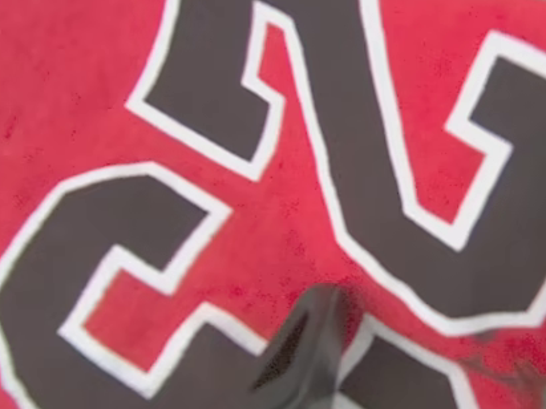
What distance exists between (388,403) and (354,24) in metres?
0.056

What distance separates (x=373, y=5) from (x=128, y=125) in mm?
51

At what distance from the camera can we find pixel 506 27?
0.281 ft

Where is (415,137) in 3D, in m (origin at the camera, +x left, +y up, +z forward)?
(-0.020, 0.010, 0.093)

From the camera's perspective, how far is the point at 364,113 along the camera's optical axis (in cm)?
9.8

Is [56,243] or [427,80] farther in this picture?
[56,243]

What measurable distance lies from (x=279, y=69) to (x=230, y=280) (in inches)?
1.34

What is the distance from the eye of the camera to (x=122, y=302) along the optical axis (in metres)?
0.112

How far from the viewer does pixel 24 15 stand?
14.2cm

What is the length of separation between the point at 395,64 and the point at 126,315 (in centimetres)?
5.7

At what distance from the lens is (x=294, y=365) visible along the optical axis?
88 mm

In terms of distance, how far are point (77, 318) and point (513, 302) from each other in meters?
0.068

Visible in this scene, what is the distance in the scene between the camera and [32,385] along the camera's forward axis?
11.2 centimetres

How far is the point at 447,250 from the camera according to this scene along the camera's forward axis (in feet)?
0.296

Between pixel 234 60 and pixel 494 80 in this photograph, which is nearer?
pixel 494 80

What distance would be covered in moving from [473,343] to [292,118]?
4.5cm

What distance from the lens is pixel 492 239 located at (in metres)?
0.087

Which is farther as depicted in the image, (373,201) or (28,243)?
(28,243)

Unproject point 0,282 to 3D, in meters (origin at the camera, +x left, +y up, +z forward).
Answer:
(0.043, -0.013, 0.123)

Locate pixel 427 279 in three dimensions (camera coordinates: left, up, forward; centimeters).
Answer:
(-2.2, -1.1, 9.3)

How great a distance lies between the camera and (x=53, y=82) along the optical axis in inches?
5.39
